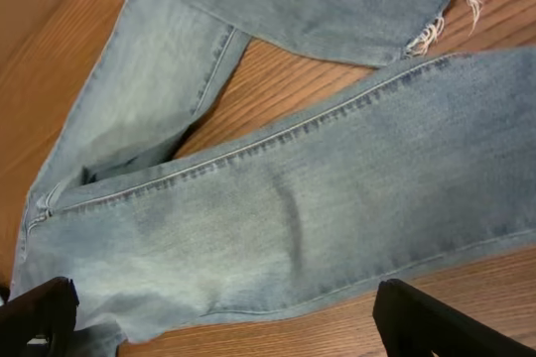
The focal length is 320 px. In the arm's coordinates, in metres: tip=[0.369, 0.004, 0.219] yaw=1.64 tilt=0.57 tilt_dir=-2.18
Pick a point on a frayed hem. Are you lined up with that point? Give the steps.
Frayed hem: at (427, 36)
Going straight down, the gripper lands at: (335, 199)
Error right in the image ≈ 0.067 m
Error up in the image ≈ 0.137 m
Image right, in the arm's axes = (cos(yaw), sin(yaw)) = (cos(1.64), sin(1.64)) = (-0.069, 0.998)
Image up, in the arm's axes = (-sin(yaw), cos(yaw)) = (-0.998, -0.069)
Move = error right × image right + error up × image up = 0.067 × (-0.069, 0.998) + 0.137 × (-0.998, -0.069) = (-0.141, 0.057) m
Target = tip + move = (0.369, 0.004) + (-0.141, 0.057) = (0.228, 0.061) m
Length of the move = √((-0.141)² + 0.057²) = 0.152 m
Lined up (within 0.02 m)? 0.152 ≥ 0.02, so no
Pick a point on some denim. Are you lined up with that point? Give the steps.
Denim: at (309, 198)
Going straight down, the gripper lands at: (335, 199)
Error right in the image ≈ -0.023 m
Error up in the image ≈ 0.000 m
Image right, in the arm's axes = (cos(yaw), sin(yaw)) = (cos(1.64), sin(1.64)) = (-0.069, 0.998)
Image up, in the arm's axes = (-sin(yaw), cos(yaw)) = (-0.998, -0.069)
Move = error right × image right + error up × image up = -0.023 × (-0.069, 0.998) + 0.000 × (-0.998, -0.069) = (0.002, -0.023) m
Target = tip + move = (0.369, 0.004) + (0.002, -0.023) = (0.371, -0.019) m
Length of the move = √(0.002² + (-0.023)²) = 0.023 m
Lined up (within 0.02 m)? 0.023 ≥ 0.02, so no
